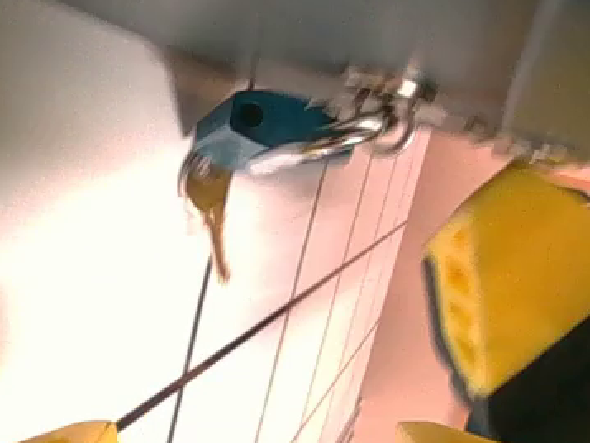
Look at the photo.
The brassy key at pixel column 210, row 219 lies at roughly 159 mm from the camera.
From the viewpoint, the padlock at pixel column 258, row 128 is farther than the spot at pixel column 103, row 2 by approximately 44 mm.
The camera is separated from the spot at pixel column 116, row 159 by 113 mm.
From the camera, the spot at pixel column 276, row 309 is more distant than the spot at pixel column 471, row 275 by 97 mm.
Looking through the camera, the spot at pixel column 63, row 432 is about 84 mm away.
The camera sees the spot at pixel column 564, row 344 at a depth of 172 mm.
The distance from the padlock at pixel column 258, row 128 to the spot at pixel column 471, row 275 is 63 mm.
The depth of the spot at pixel column 250, row 290 is 211 mm.
